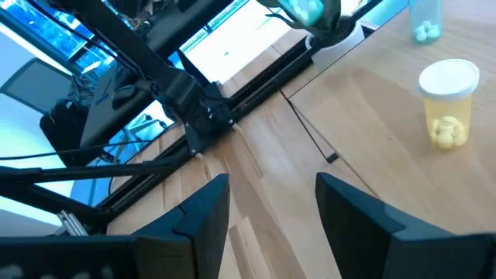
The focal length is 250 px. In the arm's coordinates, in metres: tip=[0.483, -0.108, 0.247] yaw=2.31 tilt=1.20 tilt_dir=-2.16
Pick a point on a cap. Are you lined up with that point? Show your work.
Cap: pixel (448, 80)
Going straight down, the gripper lands at: (347, 254)
Offset right in the picture ≈ 0.090 m
Offset up in the picture ≈ 0.056 m
Picture right, in the arm's axes = (cos(yaw), sin(yaw)) = (cos(2.31), sin(2.31)) = (-0.674, 0.739)
Picture up, in the arm's axes = (-sin(yaw), cos(yaw)) = (-0.739, -0.674)
Move = offset right × picture right + offset up × picture up = 0.090 × (-0.674, 0.739) + 0.056 × (-0.739, -0.674) = (-0.102, 0.029) m
Target = tip + move = (0.483, -0.108) + (-0.102, 0.029) = (0.381, -0.079) m
Length of the move = √((-0.102)² + 0.029²) = 0.106 m
Lined up (within 0.02 m)? 0.106 ≥ 0.02, so no
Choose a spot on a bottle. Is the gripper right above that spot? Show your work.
Bottle: pixel (426, 12)
Going straight down, the gripper lands at: (347, 254)
Offset right in the picture ≈ 0.124 m
Offset up in the picture ≈ 0.166 m
Picture right, in the arm's axes = (cos(yaw), sin(yaw)) = (cos(2.31), sin(2.31)) = (-0.674, 0.739)
Picture up, in the arm's axes = (-sin(yaw), cos(yaw)) = (-0.739, -0.674)
Move = offset right × picture right + offset up × picture up = 0.124 × (-0.674, 0.739) + 0.166 × (-0.739, -0.674) = (-0.206, -0.020) m
Target = tip + move = (0.483, -0.108) + (-0.206, -0.020) = (0.277, -0.128) m
Length of the move = √((-0.206)² + (-0.020)²) = 0.207 m
Lined up (within 0.02 m)? 0.207 ≥ 0.02, so no
